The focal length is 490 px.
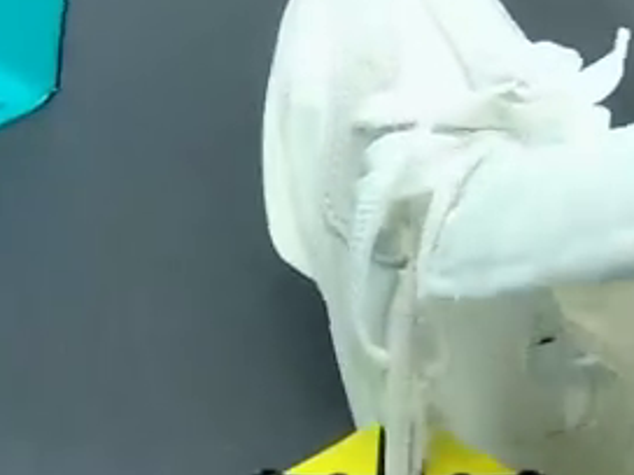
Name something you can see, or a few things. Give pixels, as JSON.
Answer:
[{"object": "shoe", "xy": [572, 240]}]

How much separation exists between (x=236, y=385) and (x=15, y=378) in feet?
0.477

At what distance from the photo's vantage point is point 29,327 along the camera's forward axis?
0.238 meters

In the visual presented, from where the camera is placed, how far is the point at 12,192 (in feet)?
0.810

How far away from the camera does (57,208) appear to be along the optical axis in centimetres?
23.8

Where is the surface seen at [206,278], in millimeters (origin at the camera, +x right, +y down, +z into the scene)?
(-50, 18, 217)

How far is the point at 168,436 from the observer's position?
0.216m

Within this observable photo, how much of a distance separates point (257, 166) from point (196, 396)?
0.355 feet

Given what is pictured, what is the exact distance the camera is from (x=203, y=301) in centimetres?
21.6

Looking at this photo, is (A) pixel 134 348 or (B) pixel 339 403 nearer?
(B) pixel 339 403

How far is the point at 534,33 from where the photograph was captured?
195mm

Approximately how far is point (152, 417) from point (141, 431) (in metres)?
0.012

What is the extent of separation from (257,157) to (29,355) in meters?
0.171

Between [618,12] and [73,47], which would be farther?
[73,47]

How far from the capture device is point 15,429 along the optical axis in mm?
237

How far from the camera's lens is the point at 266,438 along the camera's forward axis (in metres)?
0.206

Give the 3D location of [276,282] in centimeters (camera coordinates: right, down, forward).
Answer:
(-1.8, 1.9, 21.0)
